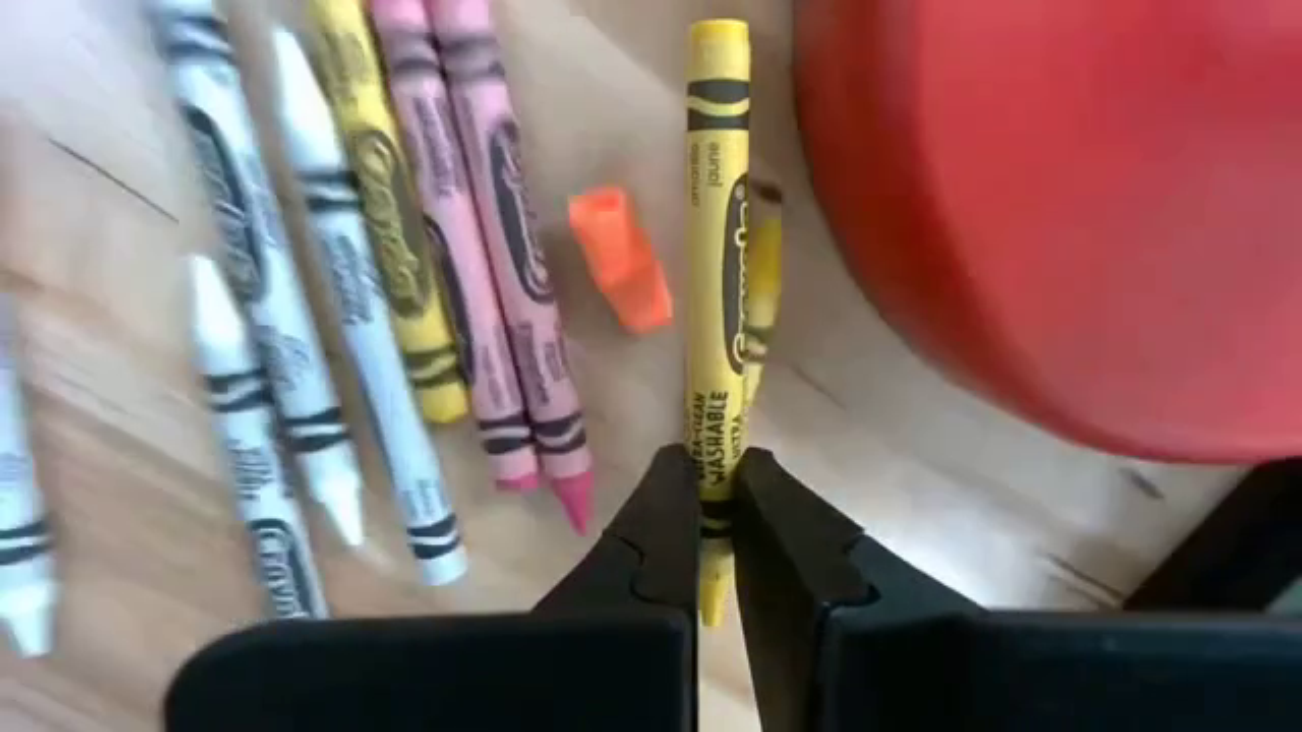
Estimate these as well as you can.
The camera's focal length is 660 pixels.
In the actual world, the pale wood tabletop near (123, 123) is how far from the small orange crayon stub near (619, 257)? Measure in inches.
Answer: ~3.1 inches
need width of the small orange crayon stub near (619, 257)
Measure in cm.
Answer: ~1.1 centimeters
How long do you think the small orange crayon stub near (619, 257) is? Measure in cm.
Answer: ~2.6 centimeters
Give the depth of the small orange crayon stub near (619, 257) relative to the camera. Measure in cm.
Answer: ~10.7 centimeters
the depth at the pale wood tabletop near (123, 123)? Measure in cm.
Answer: ~10.1 centimeters
